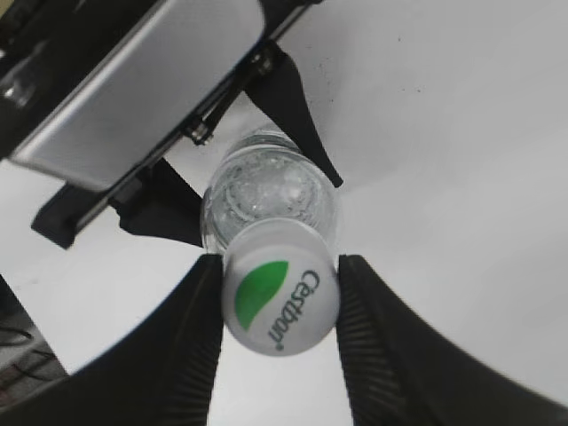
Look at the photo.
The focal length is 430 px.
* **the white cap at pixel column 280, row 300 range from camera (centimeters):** 11
